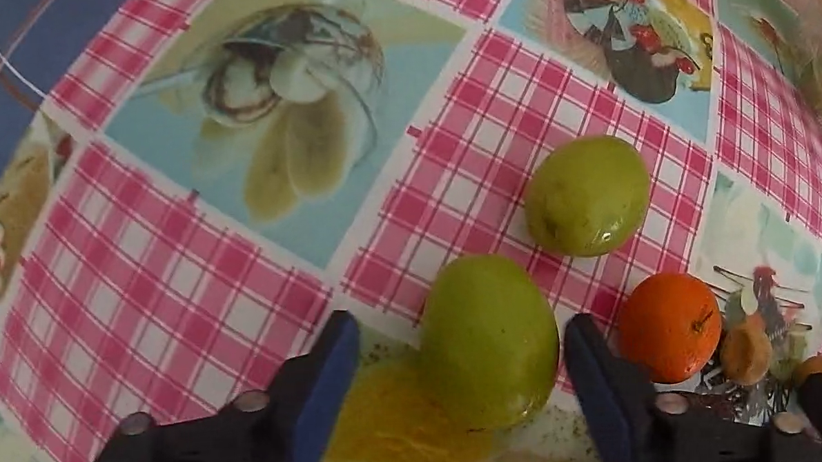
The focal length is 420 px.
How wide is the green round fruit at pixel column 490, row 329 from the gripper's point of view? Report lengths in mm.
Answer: 36 millimetres
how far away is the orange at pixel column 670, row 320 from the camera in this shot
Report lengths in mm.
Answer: 118 millimetres
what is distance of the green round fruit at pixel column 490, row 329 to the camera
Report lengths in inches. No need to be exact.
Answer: 4 inches
